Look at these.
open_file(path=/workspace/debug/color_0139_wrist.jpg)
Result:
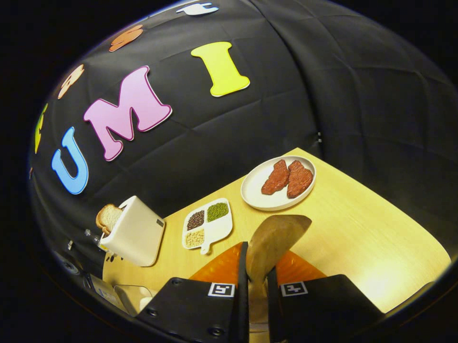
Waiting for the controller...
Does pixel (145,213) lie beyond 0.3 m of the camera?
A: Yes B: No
A: Yes
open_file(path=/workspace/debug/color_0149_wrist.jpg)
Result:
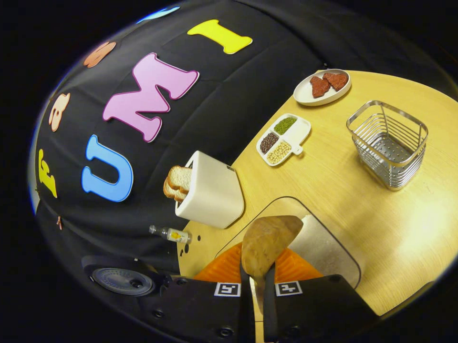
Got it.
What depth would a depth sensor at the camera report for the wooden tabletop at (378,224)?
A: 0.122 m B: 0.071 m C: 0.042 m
A: 0.122 m
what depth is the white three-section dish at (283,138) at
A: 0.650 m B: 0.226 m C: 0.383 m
C: 0.383 m
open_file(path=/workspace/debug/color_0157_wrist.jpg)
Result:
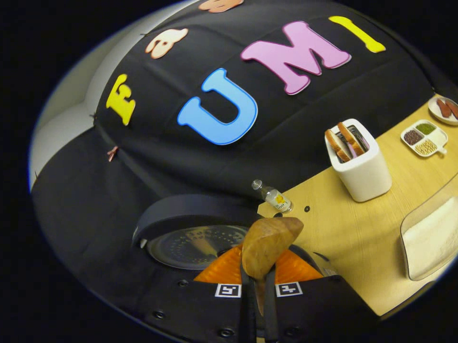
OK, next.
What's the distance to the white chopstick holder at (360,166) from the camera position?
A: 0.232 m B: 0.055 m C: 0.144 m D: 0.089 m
A: 0.232 m
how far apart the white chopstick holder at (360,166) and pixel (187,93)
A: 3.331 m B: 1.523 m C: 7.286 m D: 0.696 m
D: 0.696 m
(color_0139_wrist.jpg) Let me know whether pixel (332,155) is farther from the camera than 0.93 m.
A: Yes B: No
B: No
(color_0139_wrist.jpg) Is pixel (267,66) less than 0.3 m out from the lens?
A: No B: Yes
A: No
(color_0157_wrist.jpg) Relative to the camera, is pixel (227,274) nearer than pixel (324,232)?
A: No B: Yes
B: Yes
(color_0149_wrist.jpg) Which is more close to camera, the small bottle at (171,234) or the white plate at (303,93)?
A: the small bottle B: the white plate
B: the white plate
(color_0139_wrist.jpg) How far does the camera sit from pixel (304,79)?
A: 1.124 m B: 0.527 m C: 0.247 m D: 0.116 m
B: 0.527 m
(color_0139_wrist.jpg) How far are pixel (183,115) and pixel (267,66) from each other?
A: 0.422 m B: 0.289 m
A: 0.422 m
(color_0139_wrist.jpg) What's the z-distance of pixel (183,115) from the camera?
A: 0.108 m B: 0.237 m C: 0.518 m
C: 0.518 m
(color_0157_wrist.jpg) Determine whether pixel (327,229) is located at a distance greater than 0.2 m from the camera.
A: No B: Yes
B: Yes
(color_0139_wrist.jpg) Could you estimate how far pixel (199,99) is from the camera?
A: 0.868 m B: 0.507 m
B: 0.507 m
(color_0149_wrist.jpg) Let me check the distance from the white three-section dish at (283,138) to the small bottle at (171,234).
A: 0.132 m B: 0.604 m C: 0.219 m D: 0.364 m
B: 0.604 m
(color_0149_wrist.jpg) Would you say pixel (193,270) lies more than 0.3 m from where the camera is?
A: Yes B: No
A: Yes
